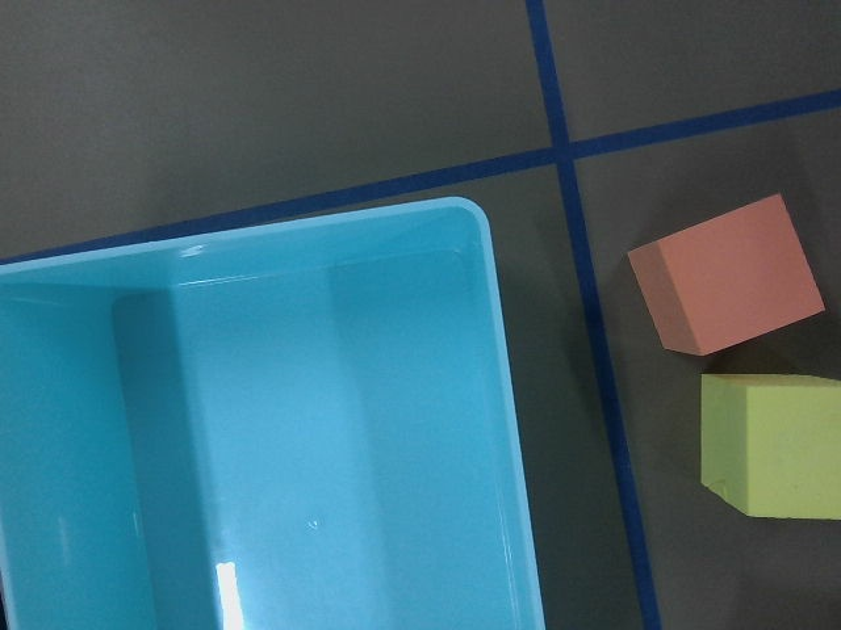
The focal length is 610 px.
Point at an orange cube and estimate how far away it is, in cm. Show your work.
Pixel: (726, 281)
Edges: (649, 310), (802, 251)
Size in pixels = sqrt((802 - 649)**2 + (310 - 251)**2) = 164 px
Real size ~ 8.1 cm
Distance from the camera = focal length * real size / size in pixels = 610 * 8.1 / 164 = 30.1 cm
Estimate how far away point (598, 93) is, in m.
0.35
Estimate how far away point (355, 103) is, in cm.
36.5
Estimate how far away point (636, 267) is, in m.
0.35
